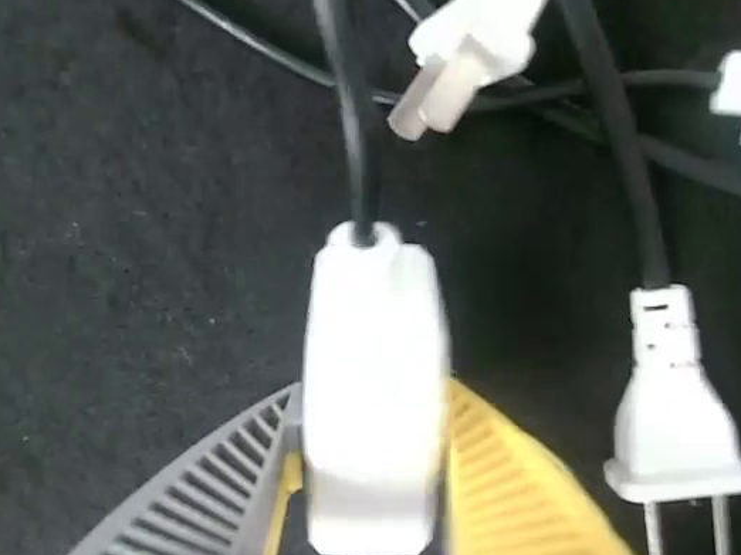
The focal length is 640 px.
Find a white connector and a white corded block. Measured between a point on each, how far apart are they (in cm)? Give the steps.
White connector: pixel (372, 382), depth ≈ 9.9 cm
White corded block: pixel (375, 325), depth ≈ 9.9 cm
Offset across the image ≈ 0.9 cm
Depth offset = 9.9 − 9.9 = 0.0 cm
Distance = √(offset across the image² + depth offset²) = √(0.9² + 0.0²) = 0.9 cm
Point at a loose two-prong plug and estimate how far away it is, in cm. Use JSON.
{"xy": [679, 446], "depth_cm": 11.7}
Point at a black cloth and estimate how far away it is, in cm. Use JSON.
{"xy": [75, 226], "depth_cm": 14.3}
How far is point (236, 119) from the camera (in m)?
0.134
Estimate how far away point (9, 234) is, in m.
0.146
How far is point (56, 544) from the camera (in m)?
0.157
